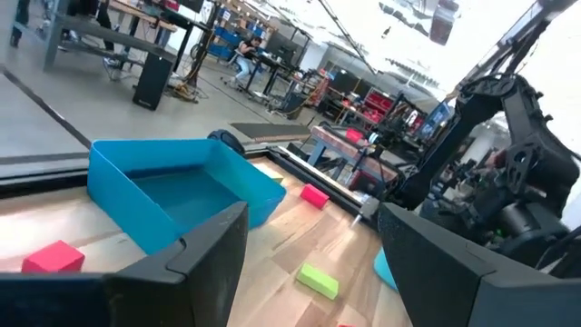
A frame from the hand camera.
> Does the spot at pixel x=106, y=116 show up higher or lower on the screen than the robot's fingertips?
The spot at pixel x=106, y=116 is higher in the image.
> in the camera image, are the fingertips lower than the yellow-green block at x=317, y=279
No.
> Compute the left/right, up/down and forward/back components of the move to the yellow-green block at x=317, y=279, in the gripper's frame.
Move the gripper 2.5 centimetres to the right, 24.5 centimetres down and 24.9 centimetres forward.
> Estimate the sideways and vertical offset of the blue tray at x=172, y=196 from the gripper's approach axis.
The in-plane displacement from the gripper axis to the blue tray at x=172, y=196 amounts to 19.8 centimetres to the left and 14.6 centimetres down.
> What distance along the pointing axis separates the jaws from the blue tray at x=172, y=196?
31.7 centimetres from the fingertips.
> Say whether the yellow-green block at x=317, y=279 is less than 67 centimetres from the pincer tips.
yes
